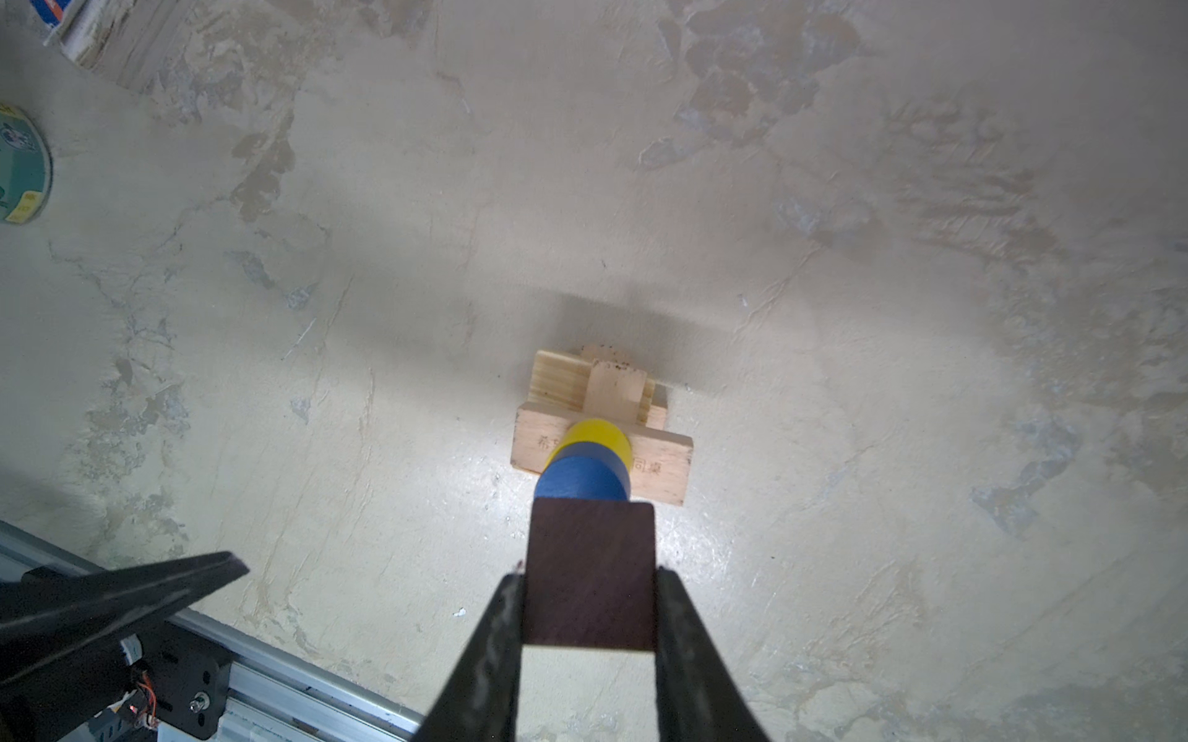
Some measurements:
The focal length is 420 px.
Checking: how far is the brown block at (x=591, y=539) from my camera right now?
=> The brown block at (x=591, y=539) sits about 10 cm away.
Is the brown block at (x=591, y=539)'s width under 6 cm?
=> Yes.
